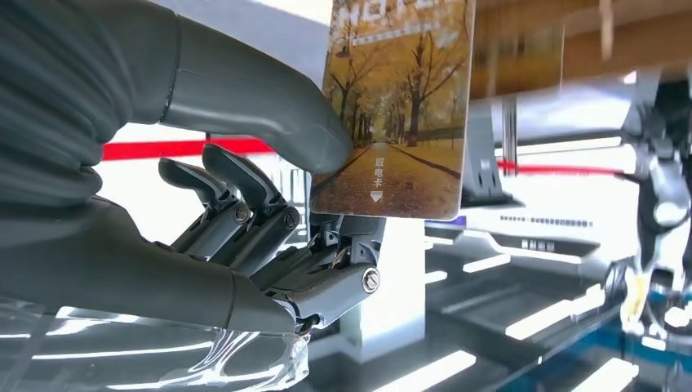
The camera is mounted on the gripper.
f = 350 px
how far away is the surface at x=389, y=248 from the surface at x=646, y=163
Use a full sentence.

The vector from the surface at x=646, y=163 to the surface at x=389, y=248 has a length of 8.2 ft.

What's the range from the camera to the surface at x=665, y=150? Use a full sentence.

In camera coordinates, the surface at x=665, y=150 has a depth of 4.7 ft.

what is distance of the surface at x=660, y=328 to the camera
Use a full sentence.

The surface at x=660, y=328 sits 5.5 ft from the camera.

